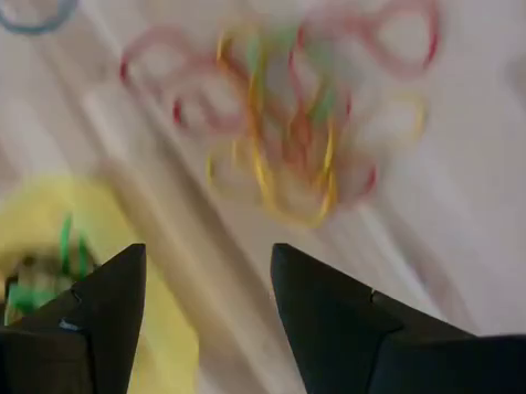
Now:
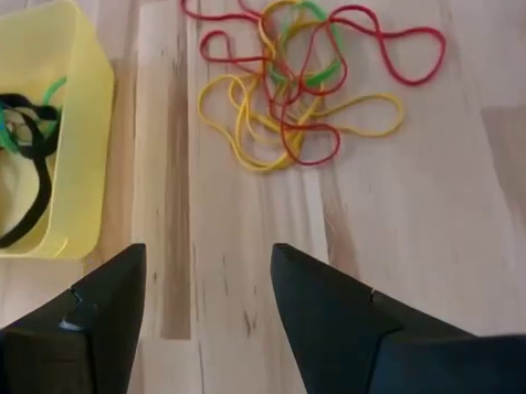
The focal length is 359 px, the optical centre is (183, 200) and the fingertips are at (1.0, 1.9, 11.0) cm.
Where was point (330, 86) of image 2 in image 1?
[340, 114]
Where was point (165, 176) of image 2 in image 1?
[224, 265]
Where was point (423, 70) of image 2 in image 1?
[420, 49]
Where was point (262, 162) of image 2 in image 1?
[310, 216]
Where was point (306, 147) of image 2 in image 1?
[343, 184]
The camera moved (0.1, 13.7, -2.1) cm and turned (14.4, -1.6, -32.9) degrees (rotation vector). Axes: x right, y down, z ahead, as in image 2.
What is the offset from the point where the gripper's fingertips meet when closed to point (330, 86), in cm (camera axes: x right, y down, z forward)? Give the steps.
Match in image 1: (340, 114)
Lens distortion: small
Without the rotation = (340, 114) rotated by (-14.4, 1.6, 32.9) degrees = (349, 303)
Disparity in y = 303 - 86 = 217 px
Pixels from centre = 303 - 200 = 103 px
Depth = (focal length · move down - pixels from centre · move ahead) / disparity = (359 · 13.7 - 103 · (-2.1)) / 217 = (4918.3 - (-216.3)) / 217 = 5134.6 / 217 = 23.7 cm
Right of the camera = (x - centre x) · depth / focal length = (330 - 183) · 23.7 / 359 = 9.7 cm
Down from the camera = (y - centre y) · depth / focal length = (86 - 200) · 23.7 / 359 = -7.5 cm
From the fingertips = (right, down, depth) - fingertips = (9.7, -7.5, 23.7) - (1.0, 1.9, 11.0) = (8.7, -9.4, 12.7) cm
Between the fingers? no
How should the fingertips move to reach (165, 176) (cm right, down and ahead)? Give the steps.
Match in image 1: (224, 265)
Lens distortion: small
Without the rotation = (224, 265) rotated by (-14.4, 1.6, 32.9) degrees = (165, 376)
Disparity in y = 376 - 176 = 200 px
Pixels from centre = 376 - 200 = 176 px
Depth = (focal length · move down - pixels from centre · move ahead) / disparity = (359 · 13.7 - 176 · (-2.1)) / 200 = (4918.3 - (-369.6)) / 200 = 5287.9 / 200 = 26.4 cm
Right of the camera = (x - centre x) · depth / focal length = (165 - 183) · 26.4 / 359 = -1.3 cm
Down from the camera = (y - centre y) · depth / focal length = (176 - 200) · 26.4 / 359 = -1.8 cm
From the fingertips = (right, down, depth) - fingertips = (-1.3, -1.8, 26.4) - (1.0, 1.9, 11.0) = (-2.3, -3.7, 15.4) cm
Between the fingers? no
